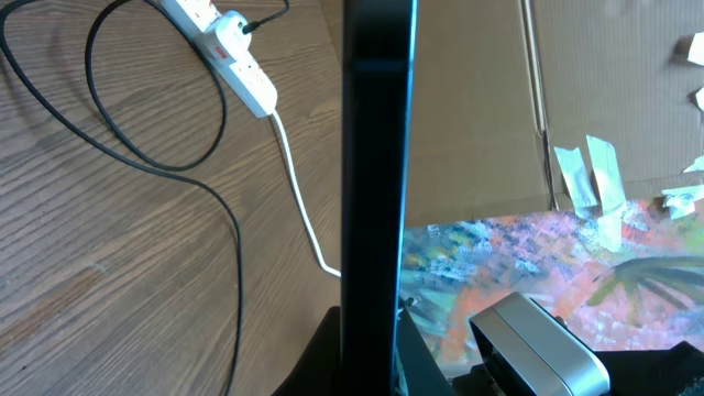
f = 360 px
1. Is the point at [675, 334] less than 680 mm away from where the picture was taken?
Nope.
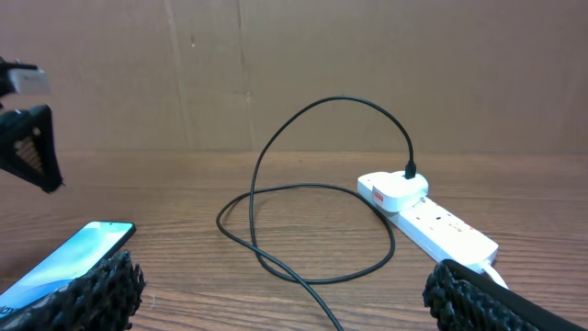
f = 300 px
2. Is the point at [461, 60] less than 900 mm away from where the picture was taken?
Yep.
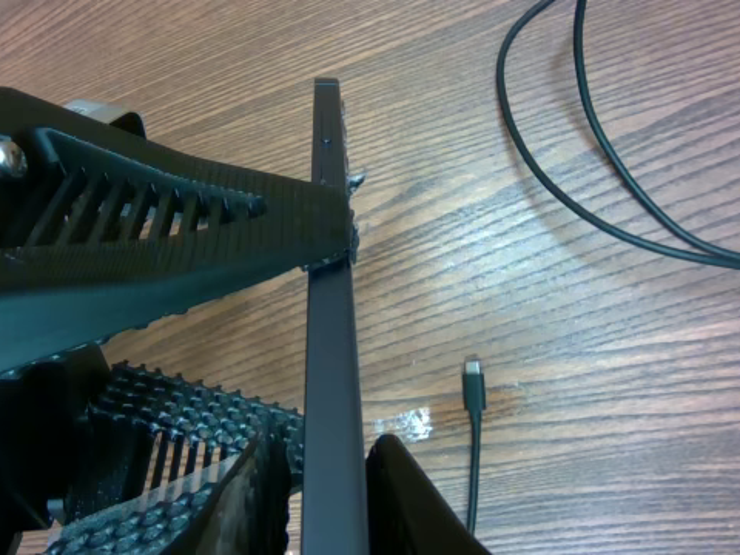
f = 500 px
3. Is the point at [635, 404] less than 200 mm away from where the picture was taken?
Nope.
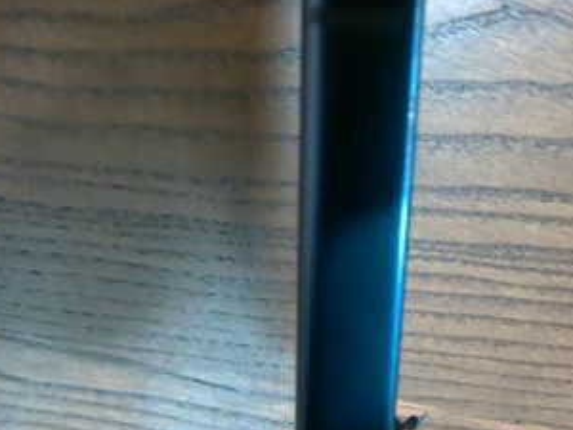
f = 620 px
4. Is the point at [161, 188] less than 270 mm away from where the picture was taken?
Yep.
